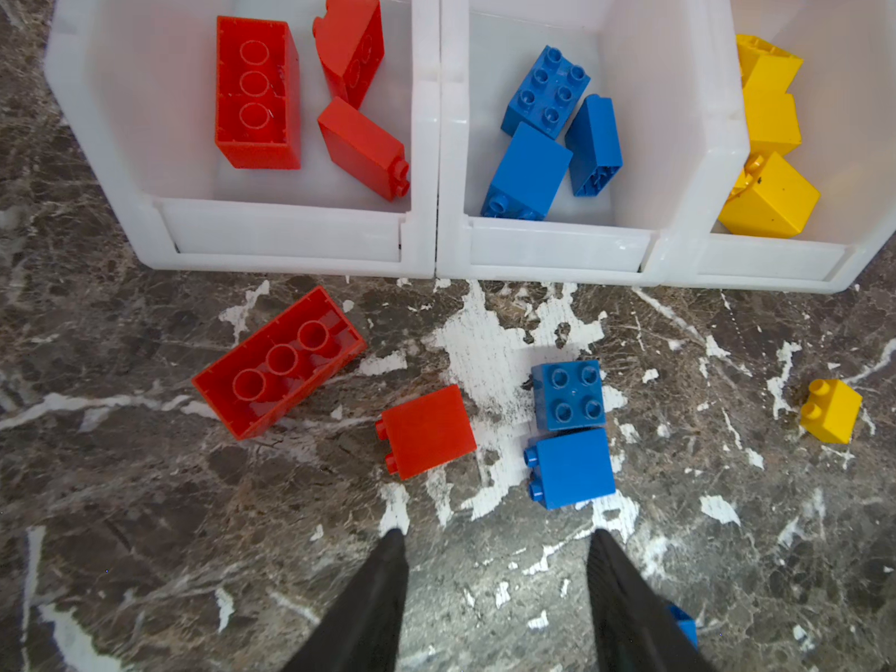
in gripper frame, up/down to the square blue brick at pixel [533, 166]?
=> Shift 7.3 centimeters up to line up.
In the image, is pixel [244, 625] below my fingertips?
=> Yes.
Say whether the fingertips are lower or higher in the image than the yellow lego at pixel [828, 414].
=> In the image, the fingertips appear lower than the yellow lego at pixel [828, 414].
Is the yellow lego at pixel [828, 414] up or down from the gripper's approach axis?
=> Move down.
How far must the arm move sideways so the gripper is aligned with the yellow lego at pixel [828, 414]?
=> Approximately 20.1 centimeters to the right.
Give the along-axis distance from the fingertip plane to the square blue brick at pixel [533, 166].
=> Something like 14.6 centimeters.
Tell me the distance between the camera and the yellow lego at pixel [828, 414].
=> The depth is 22.6 centimeters.
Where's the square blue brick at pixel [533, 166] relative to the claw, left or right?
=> From what I can see, right.
